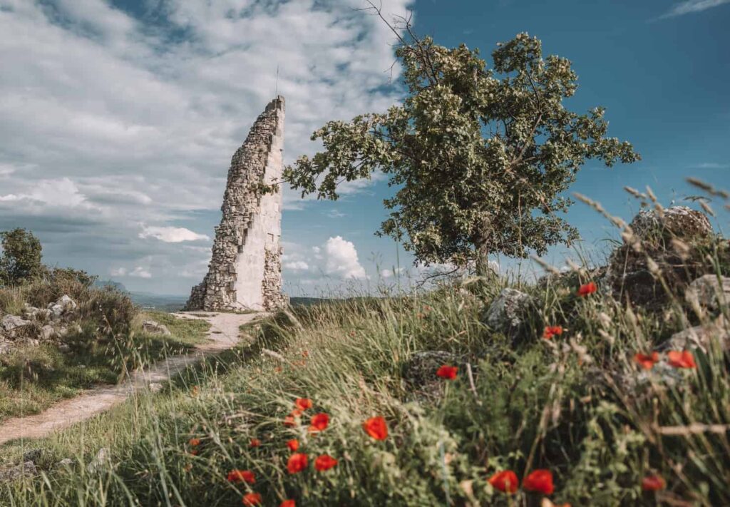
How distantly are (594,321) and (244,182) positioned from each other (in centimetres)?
2378

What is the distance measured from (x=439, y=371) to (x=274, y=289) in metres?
24.2

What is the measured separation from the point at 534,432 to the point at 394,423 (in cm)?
83

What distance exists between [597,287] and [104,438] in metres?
5.04

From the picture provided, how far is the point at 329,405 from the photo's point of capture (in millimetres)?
2648

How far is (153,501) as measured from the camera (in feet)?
10.1

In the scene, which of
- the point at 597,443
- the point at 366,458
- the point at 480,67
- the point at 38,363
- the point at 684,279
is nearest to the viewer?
the point at 597,443

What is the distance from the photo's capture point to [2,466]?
17.2ft

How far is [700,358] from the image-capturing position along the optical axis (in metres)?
2.18

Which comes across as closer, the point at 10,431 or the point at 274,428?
the point at 274,428

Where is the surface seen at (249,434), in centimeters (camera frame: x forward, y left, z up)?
(293, 75, -117)

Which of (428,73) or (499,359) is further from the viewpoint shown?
(428,73)

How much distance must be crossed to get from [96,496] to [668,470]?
325 cm

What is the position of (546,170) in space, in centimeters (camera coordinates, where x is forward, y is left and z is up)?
(1392, -558, 255)

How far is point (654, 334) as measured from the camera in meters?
2.87

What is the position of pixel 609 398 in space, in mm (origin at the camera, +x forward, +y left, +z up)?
(2271, -1226, -730)

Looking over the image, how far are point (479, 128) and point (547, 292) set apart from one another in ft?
34.0

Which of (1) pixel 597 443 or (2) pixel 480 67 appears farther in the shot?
(2) pixel 480 67

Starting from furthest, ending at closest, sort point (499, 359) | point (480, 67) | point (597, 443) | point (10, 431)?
point (480, 67) > point (10, 431) > point (499, 359) > point (597, 443)

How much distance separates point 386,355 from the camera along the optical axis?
355cm

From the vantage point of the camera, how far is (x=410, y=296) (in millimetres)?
5008

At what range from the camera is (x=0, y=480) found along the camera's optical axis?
439cm

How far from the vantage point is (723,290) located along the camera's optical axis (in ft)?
9.04
